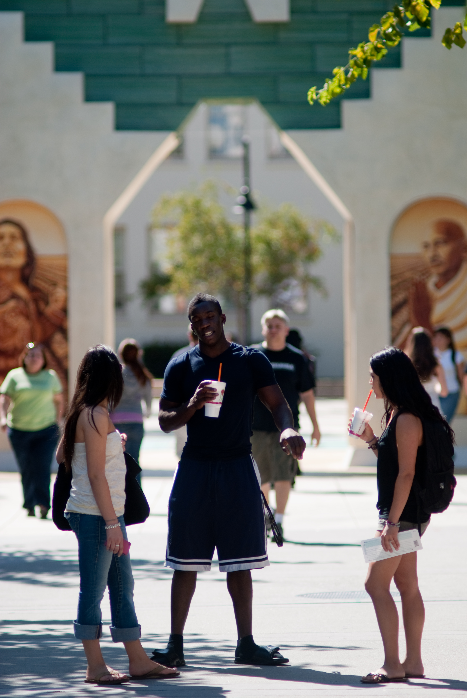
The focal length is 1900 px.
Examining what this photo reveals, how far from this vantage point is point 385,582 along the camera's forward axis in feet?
30.5

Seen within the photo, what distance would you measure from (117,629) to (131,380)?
1004 cm

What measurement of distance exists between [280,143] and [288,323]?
176ft

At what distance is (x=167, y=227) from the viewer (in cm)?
6394

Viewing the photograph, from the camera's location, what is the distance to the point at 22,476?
19703 millimetres

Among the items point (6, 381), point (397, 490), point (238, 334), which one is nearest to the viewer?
point (397, 490)

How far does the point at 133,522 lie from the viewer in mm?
9711

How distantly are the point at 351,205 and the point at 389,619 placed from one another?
1827 centimetres

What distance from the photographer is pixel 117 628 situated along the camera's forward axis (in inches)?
369

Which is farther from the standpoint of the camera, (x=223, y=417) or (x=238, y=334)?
(x=238, y=334)

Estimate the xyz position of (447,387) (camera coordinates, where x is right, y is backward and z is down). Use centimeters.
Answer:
(276, -2447, 49)

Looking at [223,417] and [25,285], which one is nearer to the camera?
[223,417]

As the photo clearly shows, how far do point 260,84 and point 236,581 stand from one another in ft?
59.7

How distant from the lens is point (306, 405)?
17.1 meters

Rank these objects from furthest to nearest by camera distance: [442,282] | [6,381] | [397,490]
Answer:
1. [442,282]
2. [6,381]
3. [397,490]

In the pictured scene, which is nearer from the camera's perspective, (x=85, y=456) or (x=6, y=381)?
(x=85, y=456)

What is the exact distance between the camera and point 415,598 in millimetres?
9508

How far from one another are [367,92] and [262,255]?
108 feet

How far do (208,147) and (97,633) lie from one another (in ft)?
205

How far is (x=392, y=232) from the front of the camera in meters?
27.3

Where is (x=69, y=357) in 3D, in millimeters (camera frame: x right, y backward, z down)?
(-2361, -27406, 126)

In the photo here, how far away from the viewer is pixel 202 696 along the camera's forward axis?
28.9 feet

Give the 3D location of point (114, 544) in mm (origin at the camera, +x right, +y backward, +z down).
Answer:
(-570, -9133, 940)
